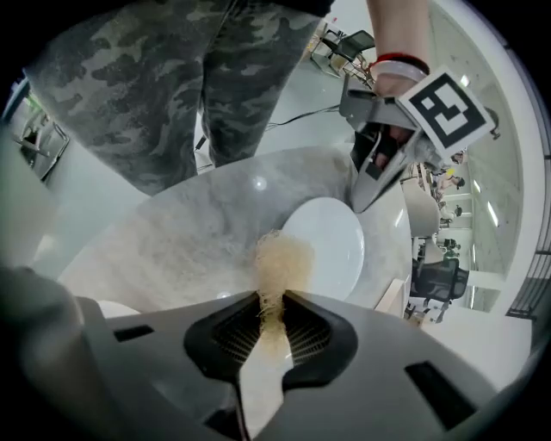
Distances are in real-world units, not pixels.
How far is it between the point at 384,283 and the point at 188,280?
37.2 centimetres

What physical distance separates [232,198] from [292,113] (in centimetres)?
142.7

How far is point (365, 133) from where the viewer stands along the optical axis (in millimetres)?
122

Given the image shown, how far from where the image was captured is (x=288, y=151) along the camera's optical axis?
0.152 metres

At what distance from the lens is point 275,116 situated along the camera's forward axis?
0.996m

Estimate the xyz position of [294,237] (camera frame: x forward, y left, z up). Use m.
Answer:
(0.142, -0.021, -0.015)

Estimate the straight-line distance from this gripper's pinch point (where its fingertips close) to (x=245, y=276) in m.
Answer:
0.034

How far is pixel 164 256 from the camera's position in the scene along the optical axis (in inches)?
3.99

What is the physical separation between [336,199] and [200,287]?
199mm

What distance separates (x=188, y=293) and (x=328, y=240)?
0.175m

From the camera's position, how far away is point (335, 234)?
0.560ft

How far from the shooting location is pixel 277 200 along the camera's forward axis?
0.472ft

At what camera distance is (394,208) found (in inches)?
10.33

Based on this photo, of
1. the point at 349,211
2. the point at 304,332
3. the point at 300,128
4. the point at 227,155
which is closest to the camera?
the point at 304,332

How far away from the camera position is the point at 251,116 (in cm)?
23.5

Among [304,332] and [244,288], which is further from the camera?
[244,288]

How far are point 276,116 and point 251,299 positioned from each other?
1382mm

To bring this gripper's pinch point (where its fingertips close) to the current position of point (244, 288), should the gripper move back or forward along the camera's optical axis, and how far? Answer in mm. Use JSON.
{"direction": "forward", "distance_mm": 23}

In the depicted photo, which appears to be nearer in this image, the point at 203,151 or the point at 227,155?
the point at 227,155

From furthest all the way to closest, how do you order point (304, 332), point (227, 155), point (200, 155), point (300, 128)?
point (300, 128)
point (200, 155)
point (227, 155)
point (304, 332)

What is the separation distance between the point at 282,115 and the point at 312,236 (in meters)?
1.345

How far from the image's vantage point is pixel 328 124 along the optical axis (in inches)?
46.99

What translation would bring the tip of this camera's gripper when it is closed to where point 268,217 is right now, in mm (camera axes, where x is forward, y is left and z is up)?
(33, 2, 59)

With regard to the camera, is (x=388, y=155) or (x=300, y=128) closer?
(x=388, y=155)

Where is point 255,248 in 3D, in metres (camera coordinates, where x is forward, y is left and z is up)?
(0.134, 0.022, -0.026)

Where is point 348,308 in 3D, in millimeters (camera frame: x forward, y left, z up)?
(62, -42, -50)

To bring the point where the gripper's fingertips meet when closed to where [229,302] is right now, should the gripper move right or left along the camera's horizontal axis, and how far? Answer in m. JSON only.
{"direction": "left", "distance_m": 0.024}
